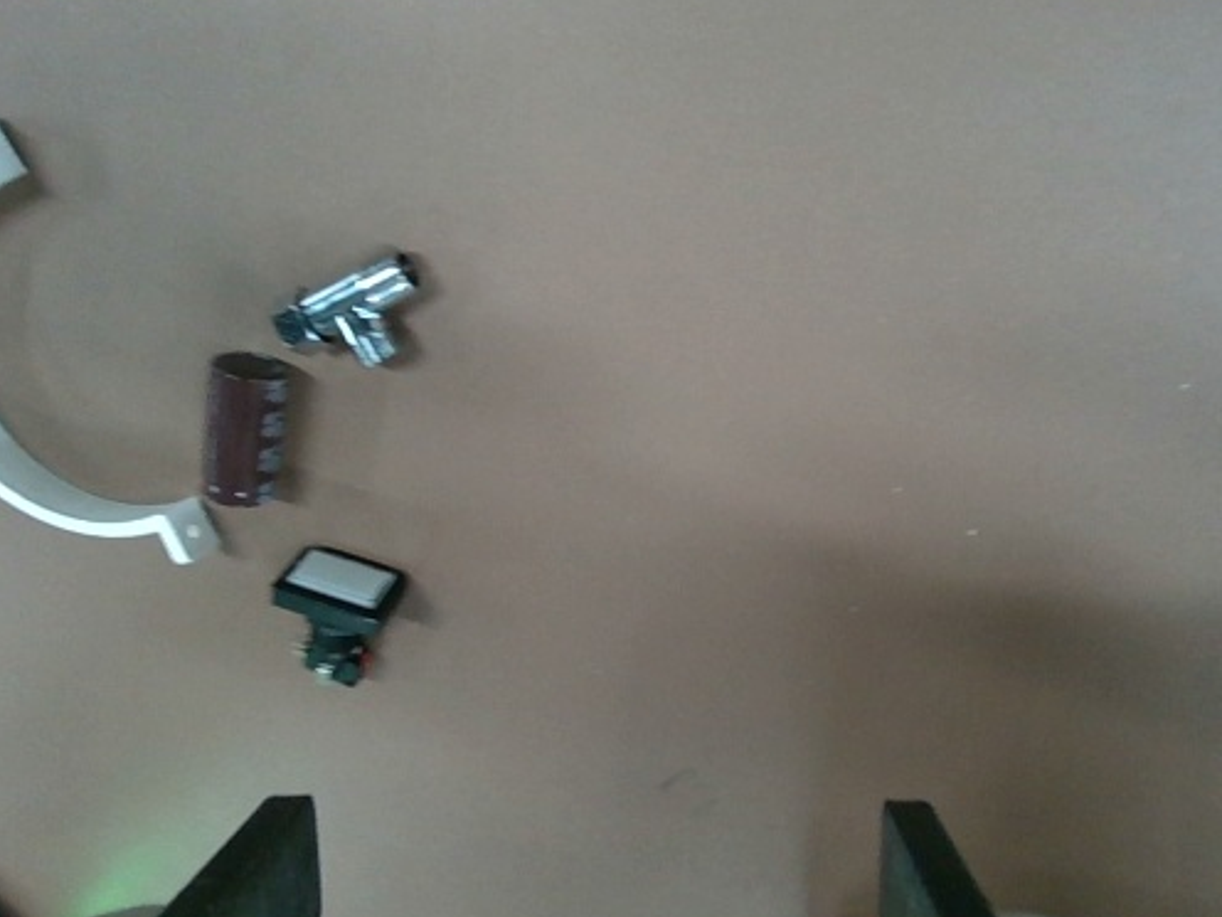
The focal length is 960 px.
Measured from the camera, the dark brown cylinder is 39.6 cm away.
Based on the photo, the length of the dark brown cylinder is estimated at 6.5 cm.
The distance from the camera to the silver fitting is 37.5 cm.
